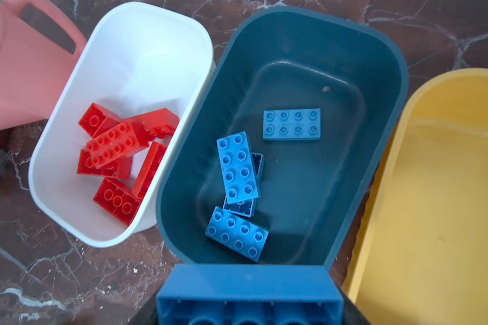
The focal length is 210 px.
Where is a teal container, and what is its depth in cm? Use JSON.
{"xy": [301, 58], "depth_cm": 24.7}
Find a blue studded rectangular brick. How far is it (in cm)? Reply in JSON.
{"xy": [288, 124], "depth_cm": 24.1}
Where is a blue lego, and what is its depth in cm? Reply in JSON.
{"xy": [244, 208], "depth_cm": 22.8}
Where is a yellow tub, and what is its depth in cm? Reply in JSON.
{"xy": [450, 283], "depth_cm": 19.8}
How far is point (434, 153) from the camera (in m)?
0.21
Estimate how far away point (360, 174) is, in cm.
17.9
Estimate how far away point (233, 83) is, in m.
0.24
